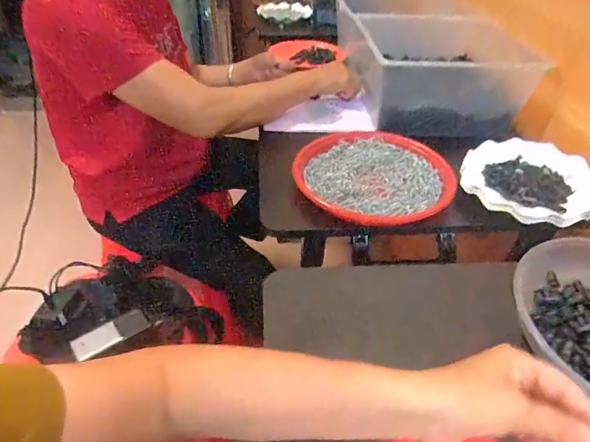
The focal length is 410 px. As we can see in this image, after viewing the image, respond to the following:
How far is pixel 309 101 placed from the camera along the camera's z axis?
85.6cm

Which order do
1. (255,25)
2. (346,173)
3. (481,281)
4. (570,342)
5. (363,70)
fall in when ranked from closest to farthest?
1. (570,342)
2. (481,281)
3. (346,173)
4. (363,70)
5. (255,25)

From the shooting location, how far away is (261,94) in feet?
2.629

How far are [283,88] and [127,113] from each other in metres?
0.316

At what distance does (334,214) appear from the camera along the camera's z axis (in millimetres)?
577

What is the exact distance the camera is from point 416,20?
93.1 cm

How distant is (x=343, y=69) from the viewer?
0.877 m

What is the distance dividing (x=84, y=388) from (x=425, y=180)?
0.539 m

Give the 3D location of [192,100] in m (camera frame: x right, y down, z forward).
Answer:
(-0.197, -0.232, 0.785)

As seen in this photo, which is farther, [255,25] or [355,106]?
[255,25]

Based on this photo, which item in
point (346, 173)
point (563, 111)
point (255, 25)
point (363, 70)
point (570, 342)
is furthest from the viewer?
point (255, 25)

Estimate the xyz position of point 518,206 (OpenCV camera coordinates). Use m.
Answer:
(0.303, -0.020, 0.563)

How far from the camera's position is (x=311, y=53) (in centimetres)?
112.7

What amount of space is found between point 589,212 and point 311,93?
0.527 metres

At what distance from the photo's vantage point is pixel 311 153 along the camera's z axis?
700 millimetres

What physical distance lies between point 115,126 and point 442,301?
1.822 ft

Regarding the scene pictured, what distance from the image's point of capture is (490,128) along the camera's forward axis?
79.8 centimetres

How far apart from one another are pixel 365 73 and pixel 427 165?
30.9 cm

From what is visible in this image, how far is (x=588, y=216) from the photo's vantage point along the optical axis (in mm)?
562

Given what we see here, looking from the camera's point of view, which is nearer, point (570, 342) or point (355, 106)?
point (570, 342)

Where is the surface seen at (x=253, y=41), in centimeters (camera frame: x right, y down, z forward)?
(-16.0, -69.0, 157.8)

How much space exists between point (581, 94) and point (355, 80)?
402 mm

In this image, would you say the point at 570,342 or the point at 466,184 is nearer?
the point at 570,342
